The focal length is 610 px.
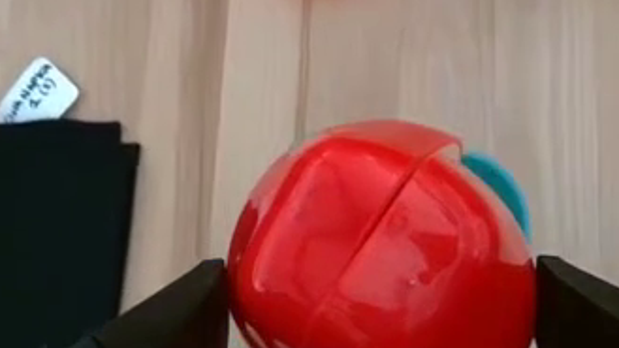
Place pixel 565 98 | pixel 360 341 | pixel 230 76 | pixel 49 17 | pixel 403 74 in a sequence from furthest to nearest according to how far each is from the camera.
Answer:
pixel 49 17, pixel 230 76, pixel 403 74, pixel 565 98, pixel 360 341

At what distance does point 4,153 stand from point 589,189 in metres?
0.294

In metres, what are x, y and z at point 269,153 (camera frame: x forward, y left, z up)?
(0.311, 0.020, 0.010)

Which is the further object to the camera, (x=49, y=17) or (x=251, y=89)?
(x=49, y=17)

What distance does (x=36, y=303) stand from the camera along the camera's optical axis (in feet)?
1.019

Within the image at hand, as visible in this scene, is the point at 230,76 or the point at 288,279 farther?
the point at 230,76

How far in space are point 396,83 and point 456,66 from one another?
0.030 m

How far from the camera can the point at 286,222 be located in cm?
8.2

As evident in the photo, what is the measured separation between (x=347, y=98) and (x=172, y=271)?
0.124m

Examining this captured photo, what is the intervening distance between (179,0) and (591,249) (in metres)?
0.246

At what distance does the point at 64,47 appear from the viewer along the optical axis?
35.0 centimetres

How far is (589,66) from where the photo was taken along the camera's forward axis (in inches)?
11.09

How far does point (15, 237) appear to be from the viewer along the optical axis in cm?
31.9

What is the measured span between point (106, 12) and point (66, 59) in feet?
0.114

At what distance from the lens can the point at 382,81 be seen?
30.4 cm

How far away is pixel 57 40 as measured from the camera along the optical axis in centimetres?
35.2

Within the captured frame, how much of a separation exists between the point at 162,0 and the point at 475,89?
6.99 inches

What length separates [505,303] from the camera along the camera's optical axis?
0.085 meters

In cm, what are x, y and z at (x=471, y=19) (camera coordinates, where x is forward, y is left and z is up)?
(29.9, -8.0, 7.6)

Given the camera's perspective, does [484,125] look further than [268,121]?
No

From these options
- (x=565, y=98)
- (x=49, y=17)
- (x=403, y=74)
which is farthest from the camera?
(x=49, y=17)

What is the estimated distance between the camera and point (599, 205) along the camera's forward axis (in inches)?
10.63

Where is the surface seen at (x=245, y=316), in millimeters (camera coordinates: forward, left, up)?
(85, 9, -20)
